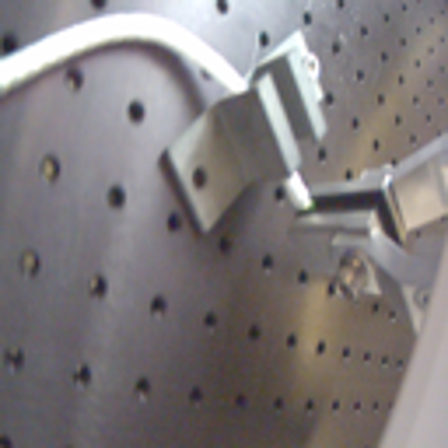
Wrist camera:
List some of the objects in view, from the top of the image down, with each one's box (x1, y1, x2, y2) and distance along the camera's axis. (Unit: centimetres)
1. white cable: [0, 14, 248, 98]; 12.3 cm
2. metal bracket: [164, 35, 326, 231]; 14.2 cm

